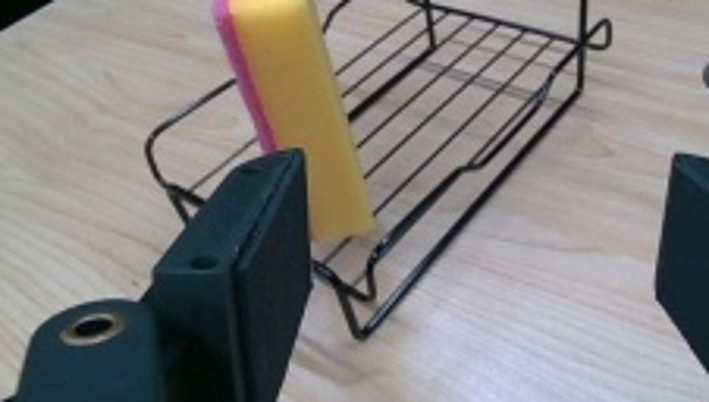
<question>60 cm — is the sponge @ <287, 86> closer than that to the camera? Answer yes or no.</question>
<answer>yes</answer>
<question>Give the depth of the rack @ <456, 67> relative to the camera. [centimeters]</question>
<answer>41.9 cm</answer>
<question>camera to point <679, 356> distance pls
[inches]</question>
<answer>9.8 in</answer>
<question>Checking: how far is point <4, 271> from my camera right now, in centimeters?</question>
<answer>37.6 cm</answer>
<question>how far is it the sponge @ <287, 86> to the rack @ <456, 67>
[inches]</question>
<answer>8.3 in</answer>
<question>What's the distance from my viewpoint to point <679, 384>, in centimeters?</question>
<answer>24.2 cm</answer>
